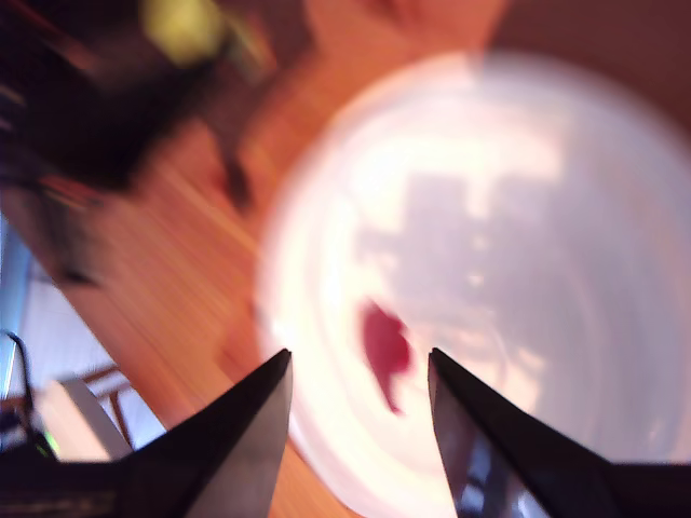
the depth at the point at <407, 315>? -> 0.240m
Please tell me the depth of the point at <478, 122> as seen from the camera. -> 0.199m
Tell me the distance from the viewpoint to the point at <230, 98>. -> 0.301m
What's the camera depth reading for the point at <256, 466>? -> 0.098m
Tell me if the point at <412, 330> is nearer to the camera than 0.1m. -> nope
How far is the point at <302, 140> from where the picture was taken? -> 0.273m
dist the point at <230, 98> to the point at <302, 140>? -> 0.064m
